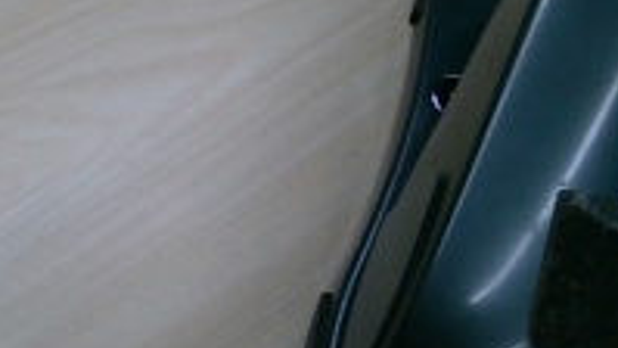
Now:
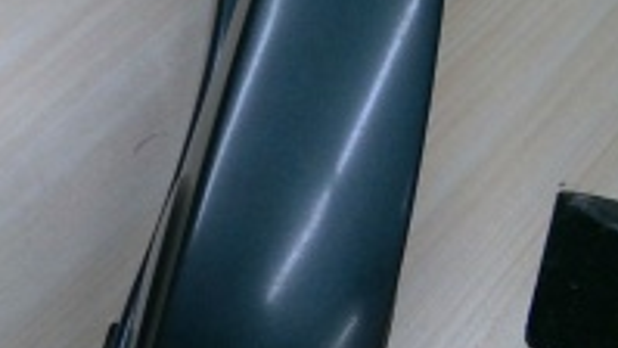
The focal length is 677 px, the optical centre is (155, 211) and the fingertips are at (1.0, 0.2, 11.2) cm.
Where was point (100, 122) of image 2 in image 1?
[316, 135]
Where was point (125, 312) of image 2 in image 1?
[343, 282]
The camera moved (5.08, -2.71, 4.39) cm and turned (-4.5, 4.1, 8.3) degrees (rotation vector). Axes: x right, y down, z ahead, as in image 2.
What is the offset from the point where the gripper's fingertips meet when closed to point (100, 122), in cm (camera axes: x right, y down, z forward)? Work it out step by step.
Match in image 1: (316, 135)
Lens distortion: small
Without the rotation = (316, 135) rotated by (4.5, -4.1, -8.3) degrees = (251, 63)
Parallax in x = 251 - 100 = 151 px
Pixels from centre = 251 - 155 = 96 px
Depth = (focal length * move right - pixels from centre * move ahead) / parallax = (677 * 5.08 - 96 * 4.39) / 151 = (3439.16 - 421.44) / 151 = 3017.72 / 151 = 20.0 cm
Right of the camera = (x - centre x) * depth / focal length = (100 - 155) * 20.0 / 677 = -1.6 cm
Down from the camera = (y - centre y) * depth / focal length = (122 - 211) * 20.0 / 677 = -2.6 cm
Offset = (right, down, depth) - fingertips = (-1.6, -2.6, 20.0) - (1.0, 0.2, 11.2) = (-2.6, -2.8, 8.8) cm
Is that point where the fingertips would close? no
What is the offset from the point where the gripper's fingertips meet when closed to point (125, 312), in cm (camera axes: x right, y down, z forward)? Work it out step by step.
Match in image 1: (343, 282)
Lens distortion: small
Without the rotation = (343, 282) rotated by (4.5, -4.1, -8.3) degrees = (296, 204)
Parallax in x = 296 - 125 = 171 px
Pixels from centre = 296 - 155 = 141 px
Depth = (focal length * move right - pixels from centre * move ahead) / parallax = (677 * 5.08 - 141 * 4.39) / 171 = (3439.16 - 618.99) / 171 = 2820.17 / 171 = 16.5 cm
Right of the camera = (x - centre x) * depth / focal length = (125 - 155) * 16.5 / 677 = -0.7 cm
Down from the camera = (y - centre y) * depth / focal length = (312 - 211) * 16.5 / 677 = 2.5 cm
Offset = (right, down, depth) - fingertips = (-0.7, 2.5, 16.5) - (1.0, 0.2, 11.2) = (-1.7, 2.3, 5.3) cm
Is that point where the fingertips would close? no
